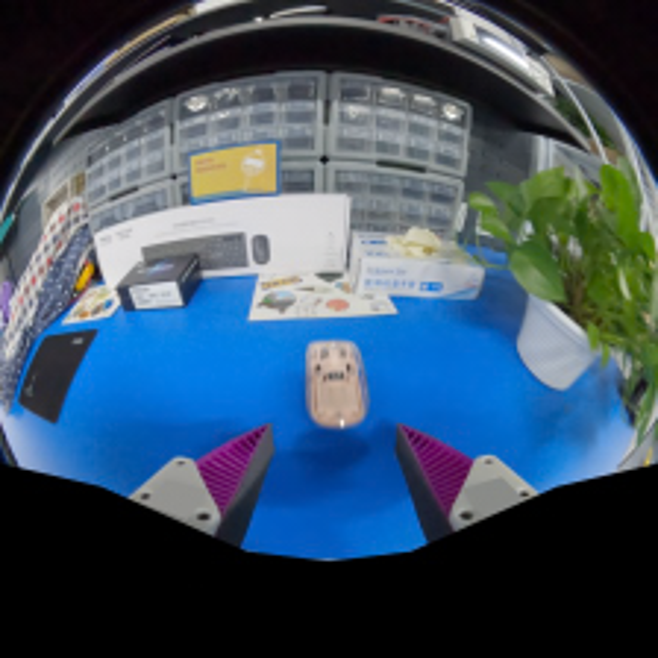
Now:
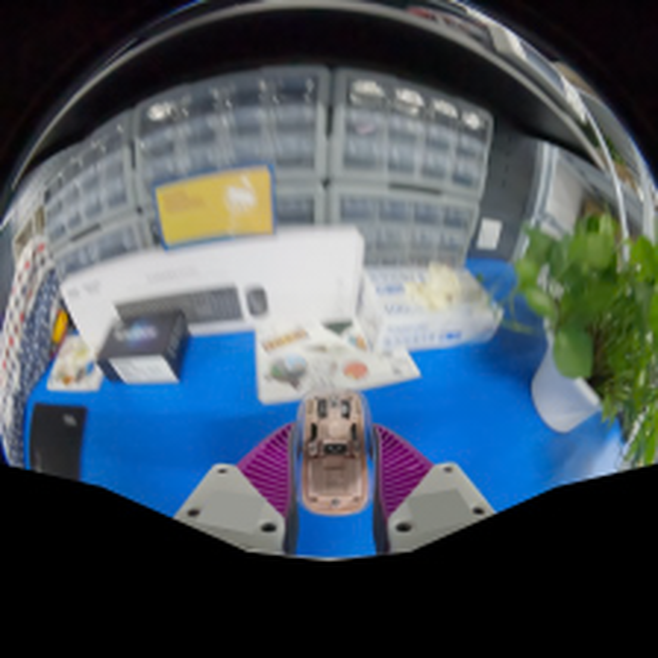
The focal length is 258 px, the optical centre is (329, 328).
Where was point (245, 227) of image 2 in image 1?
[255, 186]
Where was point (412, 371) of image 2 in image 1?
[391, 310]
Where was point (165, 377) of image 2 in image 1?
[174, 302]
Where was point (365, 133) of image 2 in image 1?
[356, 121]
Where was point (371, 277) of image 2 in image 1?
[359, 235]
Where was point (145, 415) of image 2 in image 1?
[149, 330]
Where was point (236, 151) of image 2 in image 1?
[254, 133]
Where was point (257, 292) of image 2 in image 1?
[260, 238]
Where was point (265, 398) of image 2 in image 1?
[255, 318]
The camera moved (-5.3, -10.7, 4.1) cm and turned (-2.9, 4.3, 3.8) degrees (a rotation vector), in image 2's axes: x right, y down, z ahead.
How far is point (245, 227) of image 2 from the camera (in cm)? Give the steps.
Same point in image 1: (255, 186)
Lens distortion: too large to triangulate
Estimated depth ≈ 28.2 cm
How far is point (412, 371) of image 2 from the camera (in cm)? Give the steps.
Same point in image 1: (391, 310)
Lens distortion: small
Corrected for the turn = (391, 310) rotated by (2.9, -4.3, -3.8) degrees = (369, 294)
Disparity in y = 294 - 371 = -77 px
Pixels from centre = 294 - 328 = -34 px
Depth = (focal length · move down - pixels from centre · move ahead) / disparity = (258 · (-10.7) - (-34) · 4.1) / (-77) = (-2760.6 - (-139.4)) / (-77) = -2621.2 / (-77) = 34.0 cm
